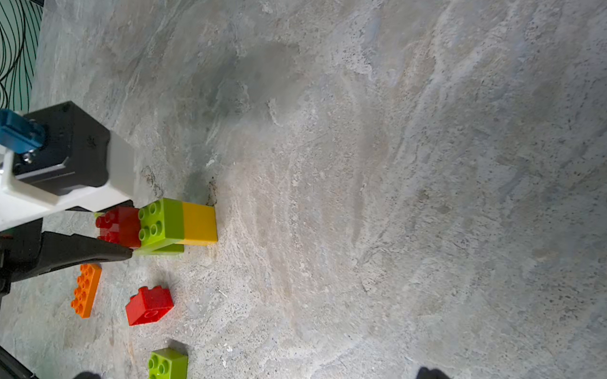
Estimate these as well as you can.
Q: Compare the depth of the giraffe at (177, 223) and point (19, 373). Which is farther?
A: point (19, 373)
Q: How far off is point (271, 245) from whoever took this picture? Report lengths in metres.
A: 0.249
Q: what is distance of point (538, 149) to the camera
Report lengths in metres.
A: 0.183
